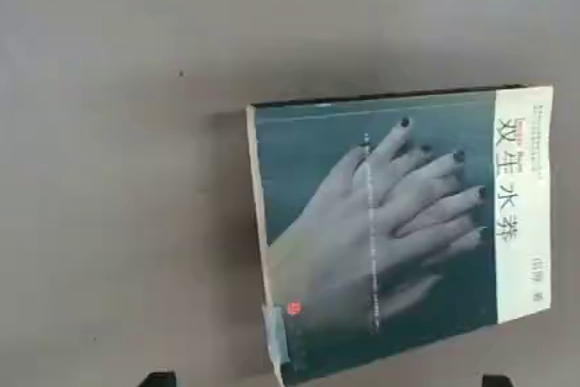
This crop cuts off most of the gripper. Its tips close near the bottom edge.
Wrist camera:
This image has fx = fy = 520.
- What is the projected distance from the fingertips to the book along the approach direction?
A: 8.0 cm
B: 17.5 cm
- B
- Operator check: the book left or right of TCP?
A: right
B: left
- A
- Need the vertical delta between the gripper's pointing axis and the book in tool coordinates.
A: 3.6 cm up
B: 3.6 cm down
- A
